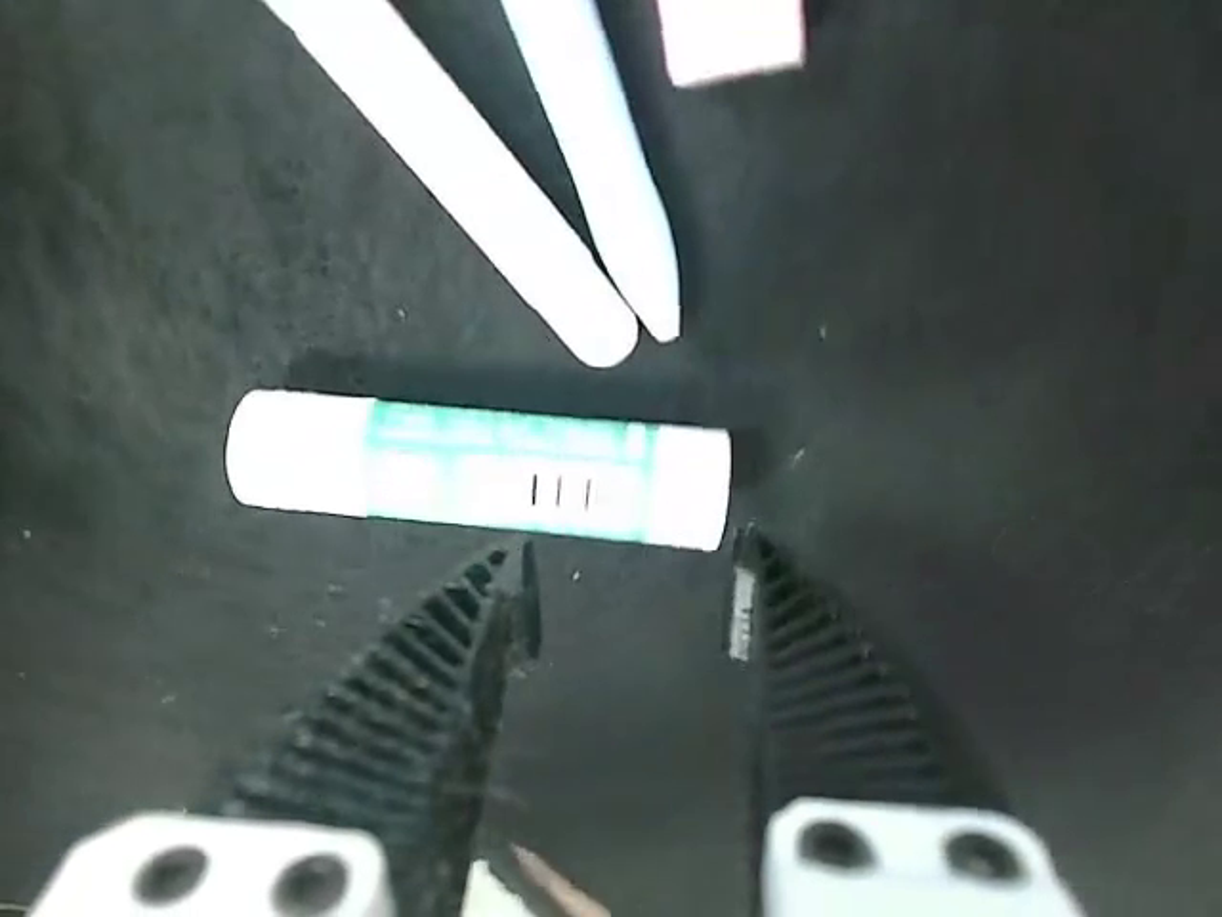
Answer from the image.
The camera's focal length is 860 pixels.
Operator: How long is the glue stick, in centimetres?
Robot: 8.6 cm
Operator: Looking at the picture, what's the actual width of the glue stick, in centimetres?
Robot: 2.0 cm
